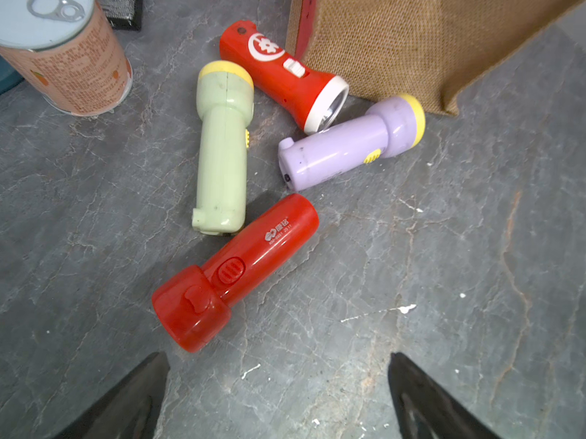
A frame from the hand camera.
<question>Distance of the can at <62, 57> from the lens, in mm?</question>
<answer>162 mm.</answer>
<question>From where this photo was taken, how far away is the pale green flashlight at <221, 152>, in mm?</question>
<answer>180 mm.</answer>
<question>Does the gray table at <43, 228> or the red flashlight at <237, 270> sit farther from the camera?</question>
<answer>The gray table.</answer>
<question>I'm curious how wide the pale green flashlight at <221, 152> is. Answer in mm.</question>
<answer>35 mm.</answer>
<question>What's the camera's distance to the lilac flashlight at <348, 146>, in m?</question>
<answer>0.194 m.</answer>
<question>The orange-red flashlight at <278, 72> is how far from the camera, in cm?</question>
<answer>20.3 cm.</answer>
